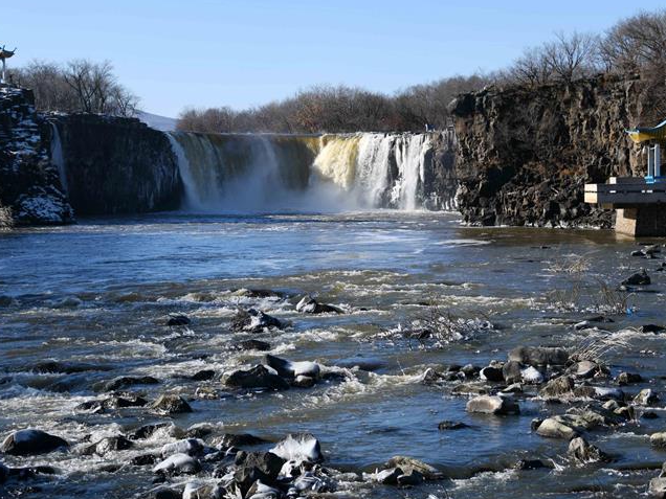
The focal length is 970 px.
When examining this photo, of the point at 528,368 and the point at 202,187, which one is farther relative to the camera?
the point at 202,187

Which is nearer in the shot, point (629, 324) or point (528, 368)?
point (528, 368)

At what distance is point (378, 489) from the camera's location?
8.53 m

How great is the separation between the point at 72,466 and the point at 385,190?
57345 mm

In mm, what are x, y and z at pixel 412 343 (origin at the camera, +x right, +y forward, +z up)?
(1244, 15365, -1484)

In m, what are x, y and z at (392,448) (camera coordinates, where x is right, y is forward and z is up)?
(0.59, 9.68, -1.97)

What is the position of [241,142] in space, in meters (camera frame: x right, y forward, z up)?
(-6.73, 71.12, 7.85)

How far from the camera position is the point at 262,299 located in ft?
68.4

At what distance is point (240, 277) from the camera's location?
2530 cm

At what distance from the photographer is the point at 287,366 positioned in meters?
13.1

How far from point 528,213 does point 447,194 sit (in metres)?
16.8

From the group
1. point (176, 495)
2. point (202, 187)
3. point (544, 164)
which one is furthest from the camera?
point (202, 187)

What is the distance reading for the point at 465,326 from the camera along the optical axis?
15.9m

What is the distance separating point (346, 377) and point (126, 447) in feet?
12.9

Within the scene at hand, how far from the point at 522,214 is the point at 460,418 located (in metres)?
37.3

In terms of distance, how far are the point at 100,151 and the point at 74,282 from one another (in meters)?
44.0

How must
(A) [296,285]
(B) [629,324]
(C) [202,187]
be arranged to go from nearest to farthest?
(B) [629,324] < (A) [296,285] < (C) [202,187]

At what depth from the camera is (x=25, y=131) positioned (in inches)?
2401

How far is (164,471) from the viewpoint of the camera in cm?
896

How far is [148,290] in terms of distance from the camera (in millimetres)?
23152

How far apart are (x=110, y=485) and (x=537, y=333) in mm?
8963

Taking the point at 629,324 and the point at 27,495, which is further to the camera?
the point at 629,324

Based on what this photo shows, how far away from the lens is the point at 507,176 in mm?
49060
